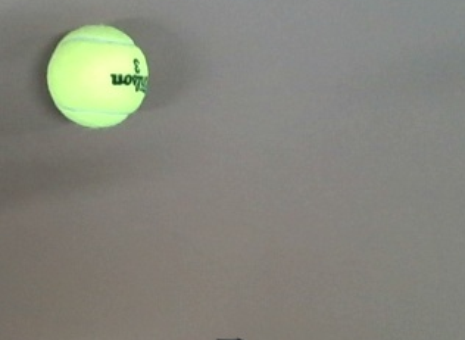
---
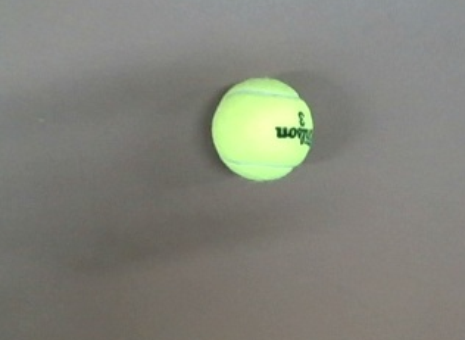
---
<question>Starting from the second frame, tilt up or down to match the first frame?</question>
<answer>down</answer>
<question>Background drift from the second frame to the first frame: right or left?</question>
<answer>left</answer>
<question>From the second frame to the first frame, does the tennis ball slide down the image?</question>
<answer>no</answer>
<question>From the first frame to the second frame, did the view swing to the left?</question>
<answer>yes</answer>
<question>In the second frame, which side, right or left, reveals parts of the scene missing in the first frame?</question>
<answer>left</answer>
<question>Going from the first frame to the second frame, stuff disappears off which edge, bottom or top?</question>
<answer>bottom</answer>
